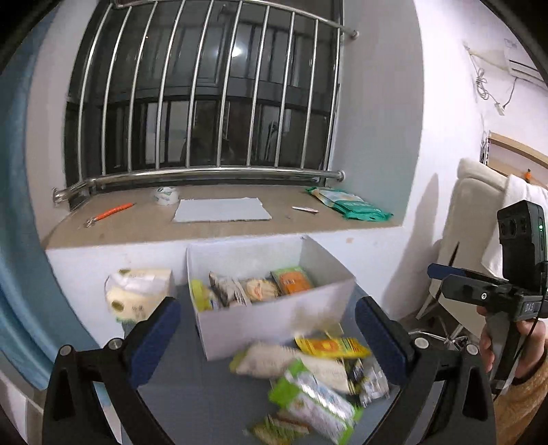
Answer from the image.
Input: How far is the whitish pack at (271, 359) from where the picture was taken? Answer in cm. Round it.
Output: About 27 centimeters.
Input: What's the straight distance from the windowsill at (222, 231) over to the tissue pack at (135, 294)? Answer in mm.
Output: About 248 millimeters.
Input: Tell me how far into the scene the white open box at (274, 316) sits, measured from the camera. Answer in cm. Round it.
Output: About 31 centimeters.
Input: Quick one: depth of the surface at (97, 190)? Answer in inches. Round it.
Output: About 29 inches.
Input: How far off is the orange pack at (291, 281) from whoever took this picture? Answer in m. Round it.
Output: About 0.46 meters.
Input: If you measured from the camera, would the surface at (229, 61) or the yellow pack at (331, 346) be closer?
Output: The yellow pack at (331, 346).
